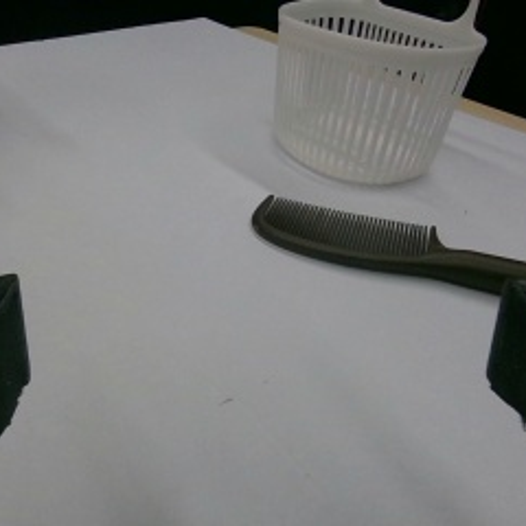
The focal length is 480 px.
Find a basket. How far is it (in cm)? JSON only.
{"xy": [375, 62], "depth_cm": 27.5}
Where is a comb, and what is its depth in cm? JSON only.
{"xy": [345, 237], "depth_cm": 27.7}
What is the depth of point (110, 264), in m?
0.26
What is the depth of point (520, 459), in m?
0.18
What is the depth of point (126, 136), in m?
0.38
